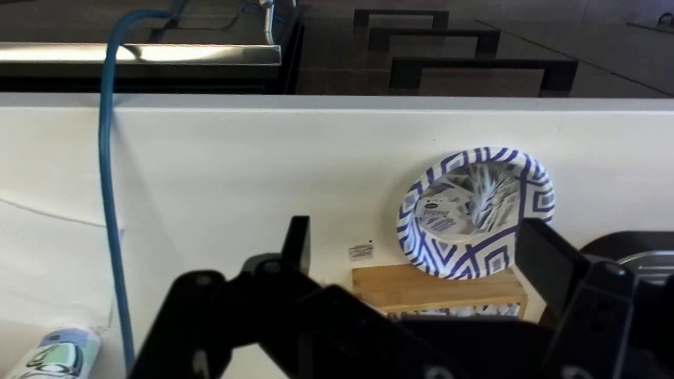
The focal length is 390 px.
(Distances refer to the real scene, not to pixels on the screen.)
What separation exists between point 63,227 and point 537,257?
0.43 meters

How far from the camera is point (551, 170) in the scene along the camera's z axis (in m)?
0.38

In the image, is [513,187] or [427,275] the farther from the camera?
[427,275]

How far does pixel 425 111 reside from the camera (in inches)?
13.64

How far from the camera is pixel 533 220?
0.15m

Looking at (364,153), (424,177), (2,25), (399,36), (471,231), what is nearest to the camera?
(424,177)

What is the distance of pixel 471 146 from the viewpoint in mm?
365

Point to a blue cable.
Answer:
[108, 158]

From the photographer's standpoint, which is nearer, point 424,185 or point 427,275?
point 424,185

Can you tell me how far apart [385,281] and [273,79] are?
24.0 centimetres

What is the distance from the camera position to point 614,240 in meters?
0.42

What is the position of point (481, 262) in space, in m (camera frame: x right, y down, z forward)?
(0.148, 0.075, 0.405)

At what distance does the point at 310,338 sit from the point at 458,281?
1.143 feet

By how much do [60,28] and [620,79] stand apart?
0.68 m

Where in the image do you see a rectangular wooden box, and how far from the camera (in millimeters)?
(416, 287), 409 millimeters

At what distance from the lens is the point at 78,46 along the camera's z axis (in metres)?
0.38

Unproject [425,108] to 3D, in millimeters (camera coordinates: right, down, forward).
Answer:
(78, -75, 349)

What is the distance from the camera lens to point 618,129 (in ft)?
1.20

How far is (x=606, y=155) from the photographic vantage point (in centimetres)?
37.9
